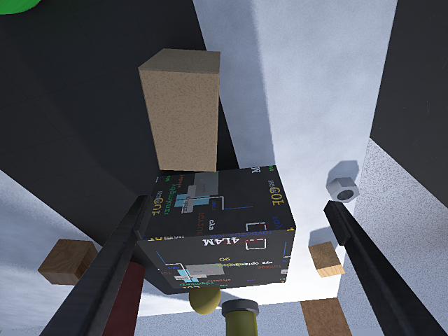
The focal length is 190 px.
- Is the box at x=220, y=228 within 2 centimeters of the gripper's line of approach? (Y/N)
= N.
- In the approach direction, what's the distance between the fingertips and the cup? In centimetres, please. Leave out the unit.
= 0.8
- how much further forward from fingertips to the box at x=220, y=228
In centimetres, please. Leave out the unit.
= 0.5
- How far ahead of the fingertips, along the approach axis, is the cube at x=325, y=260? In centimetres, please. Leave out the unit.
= 5.1
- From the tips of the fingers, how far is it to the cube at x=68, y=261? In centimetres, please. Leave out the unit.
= 27.7
